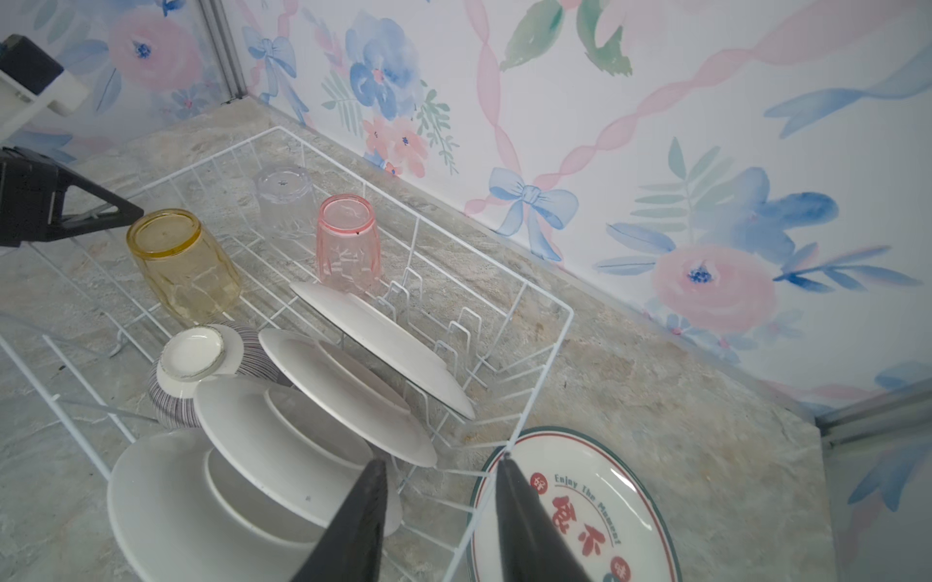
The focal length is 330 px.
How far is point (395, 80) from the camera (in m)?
0.52
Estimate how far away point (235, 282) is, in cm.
39.6
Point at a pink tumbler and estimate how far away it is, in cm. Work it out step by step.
Pixel: (347, 231)
Opposite edges: (316, 244), (379, 242)
Size in the image = sqrt((379 - 316)^2 + (244 - 242)^2) = 63 px
Real size ≈ 7.0 cm
Depth = focal length * real size / size in the image = 330 * 7.0 / 63 = 36.7 cm
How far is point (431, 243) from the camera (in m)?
0.52
